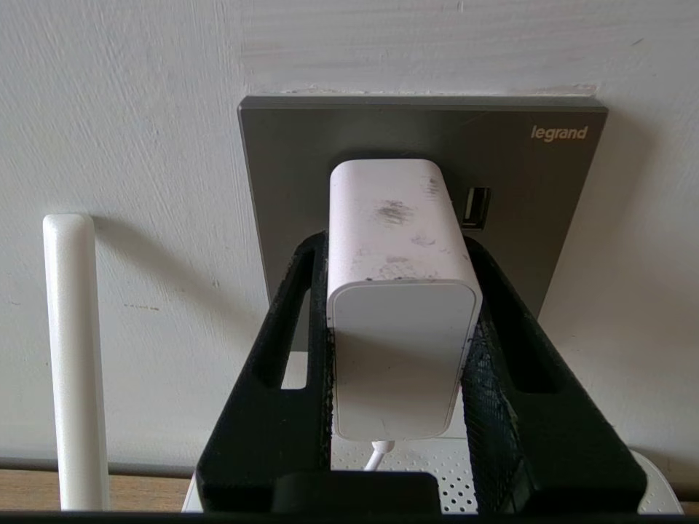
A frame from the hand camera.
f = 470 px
Between the socket seen at [422, 137] and the adapter seen at [397, 291], the more distant from the lens is the socket.
The 3D distance between the socket seen at [422, 137] and the adapter seen at [397, 291] comes to 4.7 cm.
The distance from the camera to the point at [652, 408] is 19.0 cm.
Seen from the camera, the point at [627, 164] lies at a depth of 12.6 cm.
The z-distance from the camera to the point at [282, 322] is 9.7 cm.
The distance from the point at [282, 322] to the point at [191, 371] is 11.8 cm.
The direct distance between the point at [210, 372] and the point at [141, 364] works out to 2.9 cm.
The range from the camera to the point at [141, 364] is 19.7 cm.
